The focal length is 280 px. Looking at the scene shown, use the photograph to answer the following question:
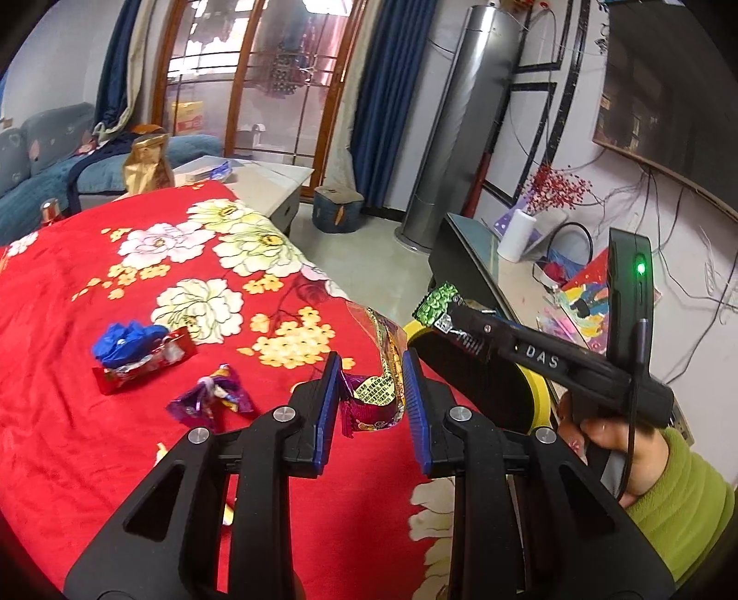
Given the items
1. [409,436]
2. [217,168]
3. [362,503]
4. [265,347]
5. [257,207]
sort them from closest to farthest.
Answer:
[362,503]
[409,436]
[265,347]
[257,207]
[217,168]

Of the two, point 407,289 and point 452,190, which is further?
point 452,190

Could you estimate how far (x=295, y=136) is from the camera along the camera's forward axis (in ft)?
6.550

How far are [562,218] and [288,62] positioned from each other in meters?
2.206

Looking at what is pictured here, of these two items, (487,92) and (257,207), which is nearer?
(257,207)

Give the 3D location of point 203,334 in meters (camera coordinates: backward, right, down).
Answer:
(-0.259, -0.172, 0.042)

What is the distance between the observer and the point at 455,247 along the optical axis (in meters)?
1.151

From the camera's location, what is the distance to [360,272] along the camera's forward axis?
1514 mm

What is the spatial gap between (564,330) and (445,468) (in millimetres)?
780

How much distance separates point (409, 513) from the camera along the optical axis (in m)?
0.161

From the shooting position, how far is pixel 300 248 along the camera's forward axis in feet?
5.152

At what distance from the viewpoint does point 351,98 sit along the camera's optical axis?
1.531m

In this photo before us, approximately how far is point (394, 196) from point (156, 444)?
2.178 metres

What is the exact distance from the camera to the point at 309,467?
0.061 m

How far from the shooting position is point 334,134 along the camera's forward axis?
1779 millimetres

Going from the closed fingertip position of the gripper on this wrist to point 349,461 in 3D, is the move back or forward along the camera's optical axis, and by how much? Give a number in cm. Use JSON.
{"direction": "forward", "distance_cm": 6.1}

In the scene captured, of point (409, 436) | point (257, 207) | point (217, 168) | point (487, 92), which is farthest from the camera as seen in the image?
point (487, 92)

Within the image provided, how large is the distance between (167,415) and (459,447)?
0.748 feet

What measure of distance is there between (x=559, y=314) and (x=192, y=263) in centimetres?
94.5

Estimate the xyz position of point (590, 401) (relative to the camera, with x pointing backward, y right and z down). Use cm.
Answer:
(-13.3, 14.4, 6.9)

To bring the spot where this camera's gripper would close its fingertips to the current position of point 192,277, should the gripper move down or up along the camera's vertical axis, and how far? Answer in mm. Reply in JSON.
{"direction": "up", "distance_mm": 56}

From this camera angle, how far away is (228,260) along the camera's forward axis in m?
0.345

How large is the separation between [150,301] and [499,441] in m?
0.348

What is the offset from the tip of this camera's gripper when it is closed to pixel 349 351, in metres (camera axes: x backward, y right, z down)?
(-0.155, -0.019, 0.024)

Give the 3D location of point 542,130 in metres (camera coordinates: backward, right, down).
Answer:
(-1.105, 0.913, -0.858)

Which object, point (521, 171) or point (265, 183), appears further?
point (521, 171)

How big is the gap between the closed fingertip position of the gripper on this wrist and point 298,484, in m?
0.120
